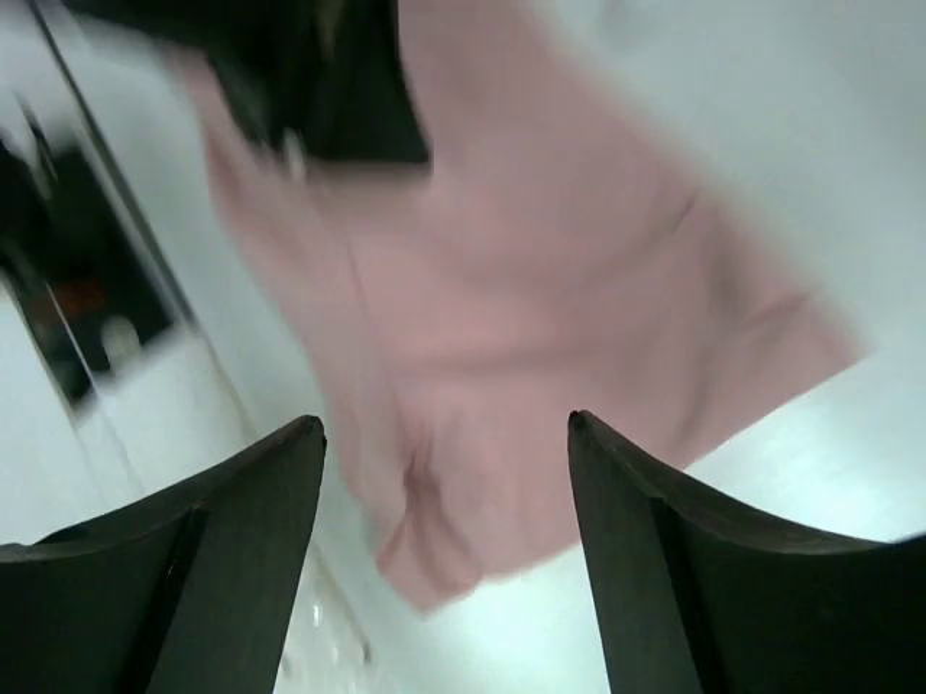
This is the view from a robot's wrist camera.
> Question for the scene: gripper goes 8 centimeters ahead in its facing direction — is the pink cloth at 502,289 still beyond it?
yep
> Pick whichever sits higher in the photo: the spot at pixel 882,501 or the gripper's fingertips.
the gripper's fingertips
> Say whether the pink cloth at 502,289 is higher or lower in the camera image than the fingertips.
higher
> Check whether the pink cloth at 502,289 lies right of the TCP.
yep
